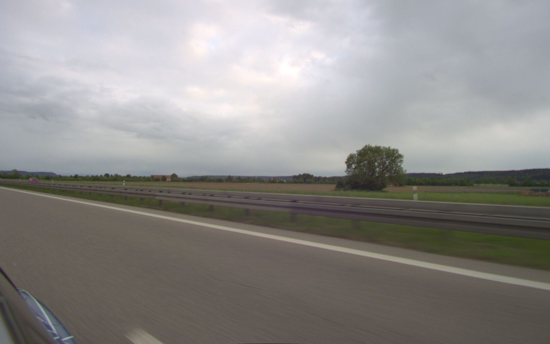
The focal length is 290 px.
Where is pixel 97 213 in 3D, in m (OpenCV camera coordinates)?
(-7.00, 1.66, 11.52)

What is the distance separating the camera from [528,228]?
4.88 metres

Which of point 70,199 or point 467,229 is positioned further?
point 70,199

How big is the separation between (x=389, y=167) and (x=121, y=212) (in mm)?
71888

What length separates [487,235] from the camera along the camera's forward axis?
6425 millimetres

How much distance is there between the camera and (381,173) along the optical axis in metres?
73.0

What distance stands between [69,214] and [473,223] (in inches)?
511

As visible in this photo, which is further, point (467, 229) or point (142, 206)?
point (142, 206)

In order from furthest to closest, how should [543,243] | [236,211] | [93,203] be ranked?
1. [93,203]
2. [236,211]
3. [543,243]

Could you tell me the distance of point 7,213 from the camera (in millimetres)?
11408

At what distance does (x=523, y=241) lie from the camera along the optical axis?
5.57m

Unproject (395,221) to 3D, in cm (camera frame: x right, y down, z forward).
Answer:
(276, 108, 631)

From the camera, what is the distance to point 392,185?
259 ft

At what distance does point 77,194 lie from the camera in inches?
841

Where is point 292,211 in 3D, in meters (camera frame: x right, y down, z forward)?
(0.62, 1.11, 8.13)

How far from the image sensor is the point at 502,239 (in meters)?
5.82

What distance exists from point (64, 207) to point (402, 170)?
74.6 metres

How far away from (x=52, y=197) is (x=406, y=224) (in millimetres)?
23723

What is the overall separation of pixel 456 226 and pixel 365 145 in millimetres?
75182

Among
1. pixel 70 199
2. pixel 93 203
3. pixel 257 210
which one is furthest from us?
pixel 70 199

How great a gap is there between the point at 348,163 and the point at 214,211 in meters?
70.1

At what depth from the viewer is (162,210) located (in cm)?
1205

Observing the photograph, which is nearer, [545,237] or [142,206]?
[545,237]
